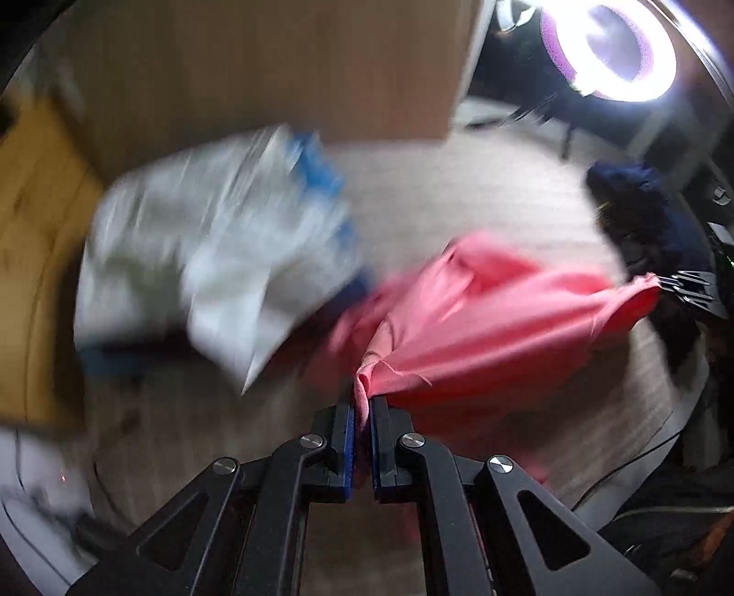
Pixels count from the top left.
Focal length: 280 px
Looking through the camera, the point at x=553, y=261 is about 288 millimeters away.
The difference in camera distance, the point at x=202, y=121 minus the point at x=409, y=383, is 174 millimeters.
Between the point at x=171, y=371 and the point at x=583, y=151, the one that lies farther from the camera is the point at x=583, y=151.
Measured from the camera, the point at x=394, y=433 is 82 millimeters away.
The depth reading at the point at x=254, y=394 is 219 millimeters.
